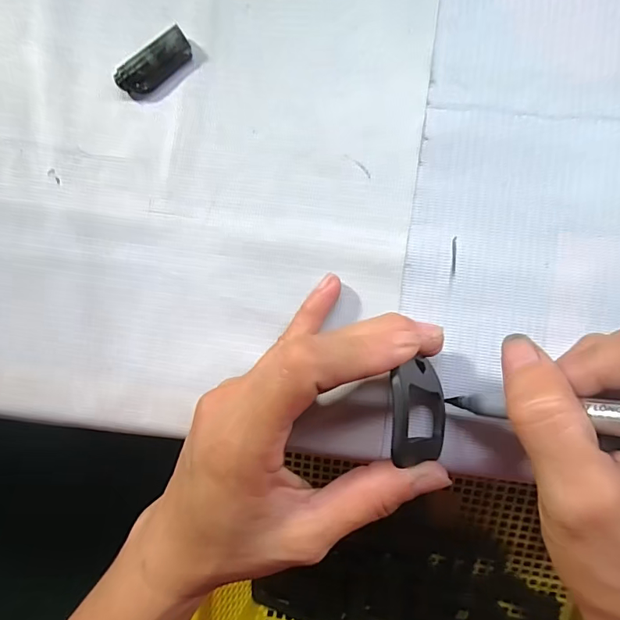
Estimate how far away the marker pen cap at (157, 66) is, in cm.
21.3
